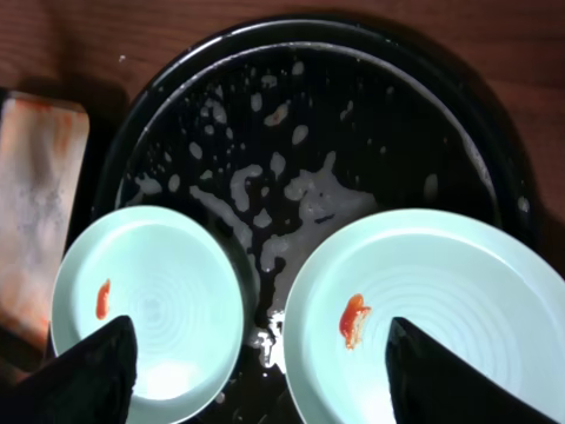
distance camera to the point at (243, 377) (centimeters):
31.4
true distance the point at (158, 369) to the point at (243, 377) (centimeters):
7.8
viewer distance to the point at (544, 92) (centimeters):
25.2
the point at (423, 343) vs the point at (158, 369) closest:
point at (423, 343)
the point at (453, 262) z-depth (centimeters):
25.1
less depth (the point at (153, 296) vs the point at (40, 234)):
point at (153, 296)
Euclidean the point at (453, 262)–the point at (544, 92) (centimeters):
12.2
